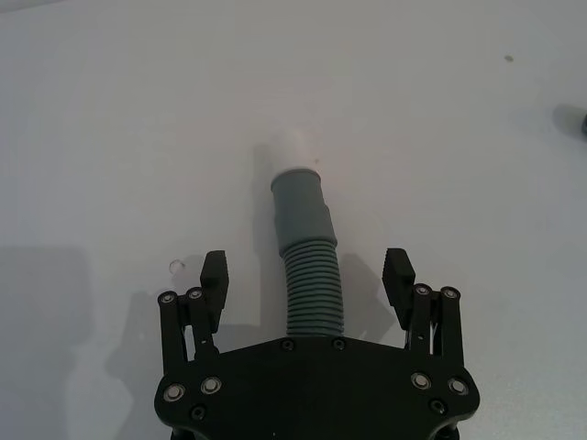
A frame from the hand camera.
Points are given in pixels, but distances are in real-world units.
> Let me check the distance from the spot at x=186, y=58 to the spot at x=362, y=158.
0.154 m
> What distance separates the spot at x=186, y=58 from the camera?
0.267 m
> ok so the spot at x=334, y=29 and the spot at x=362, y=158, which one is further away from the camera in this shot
the spot at x=334, y=29
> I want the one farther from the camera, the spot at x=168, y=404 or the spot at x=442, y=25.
the spot at x=442, y=25
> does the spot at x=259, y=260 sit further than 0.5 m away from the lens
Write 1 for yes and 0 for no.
0
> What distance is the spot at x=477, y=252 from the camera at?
0.194 m
